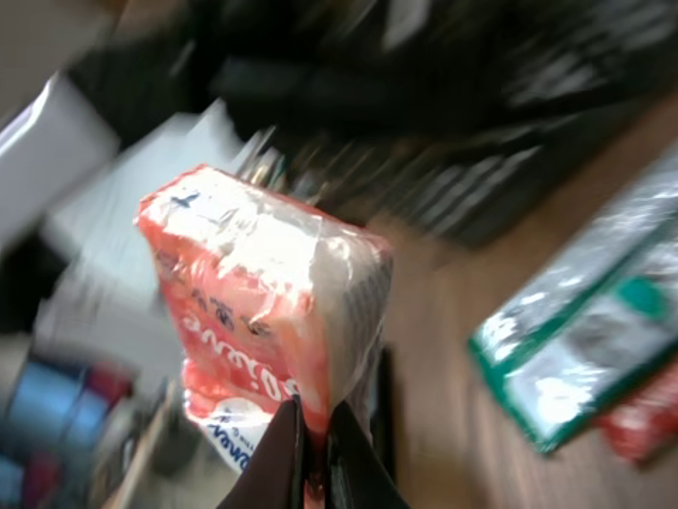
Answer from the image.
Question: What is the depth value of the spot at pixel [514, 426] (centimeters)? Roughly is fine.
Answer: 37 centimeters

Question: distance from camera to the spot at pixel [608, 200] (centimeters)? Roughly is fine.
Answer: 42 centimeters

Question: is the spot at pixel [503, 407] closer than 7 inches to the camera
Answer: No

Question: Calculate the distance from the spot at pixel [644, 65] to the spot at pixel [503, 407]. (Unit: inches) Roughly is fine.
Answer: 13 inches

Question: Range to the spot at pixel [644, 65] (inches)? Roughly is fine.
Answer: 17 inches

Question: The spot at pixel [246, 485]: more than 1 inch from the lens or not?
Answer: Yes

